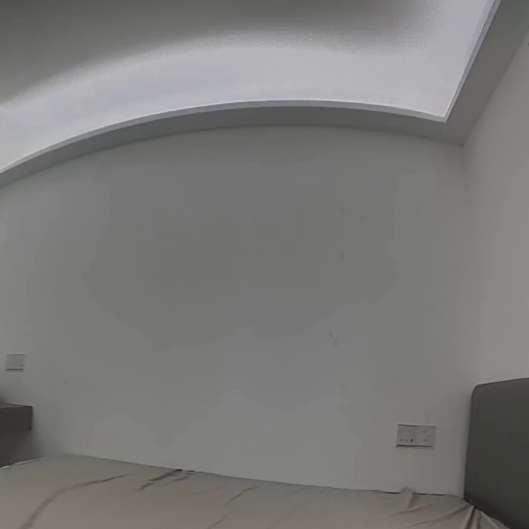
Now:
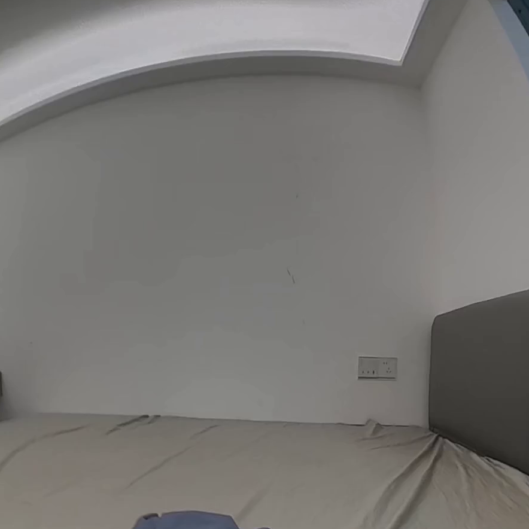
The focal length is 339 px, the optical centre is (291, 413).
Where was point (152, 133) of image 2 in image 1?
[198, 179]
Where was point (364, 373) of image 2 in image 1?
[402, 441]
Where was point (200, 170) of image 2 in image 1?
[245, 223]
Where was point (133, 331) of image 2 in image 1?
[171, 383]
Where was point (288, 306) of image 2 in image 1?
[329, 369]
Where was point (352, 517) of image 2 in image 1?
out of view
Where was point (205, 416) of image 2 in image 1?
[239, 475]
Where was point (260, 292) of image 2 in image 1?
[302, 354]
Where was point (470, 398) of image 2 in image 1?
[509, 475]
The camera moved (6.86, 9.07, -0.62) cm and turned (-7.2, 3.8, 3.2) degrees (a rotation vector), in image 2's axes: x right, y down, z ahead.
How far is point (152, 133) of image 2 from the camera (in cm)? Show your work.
In image 1: (198, 179)
Lens distortion: too large to triangulate
Estimated depth ≈ 125.1 cm
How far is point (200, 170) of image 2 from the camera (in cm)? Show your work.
In image 1: (245, 223)
Lens distortion: too large to triangulate
Estimated depth ≈ 130.3 cm
